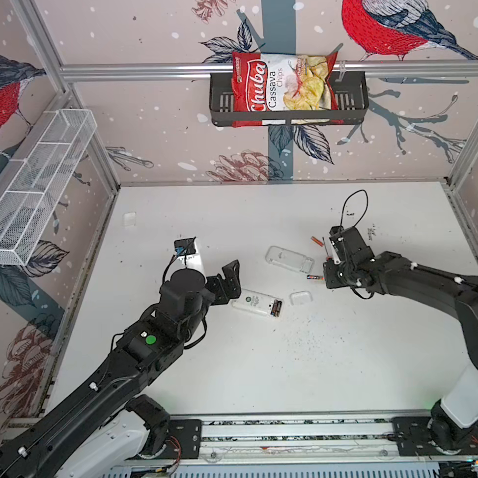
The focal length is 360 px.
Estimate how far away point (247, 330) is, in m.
0.912
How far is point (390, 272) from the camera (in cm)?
64.8
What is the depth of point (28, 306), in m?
0.854
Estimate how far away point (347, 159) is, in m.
1.218
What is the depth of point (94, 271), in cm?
101.9
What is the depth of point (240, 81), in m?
0.890
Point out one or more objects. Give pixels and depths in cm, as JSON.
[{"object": "black wire basket", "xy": [352, 92], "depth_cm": 96.8}, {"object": "red cassava chips bag", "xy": [261, 82], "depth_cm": 88.4}]
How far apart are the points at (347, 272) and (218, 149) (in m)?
0.617
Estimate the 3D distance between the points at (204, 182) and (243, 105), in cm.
43.9
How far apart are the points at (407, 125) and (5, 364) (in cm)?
121.9
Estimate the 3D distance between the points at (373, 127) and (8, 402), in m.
1.178
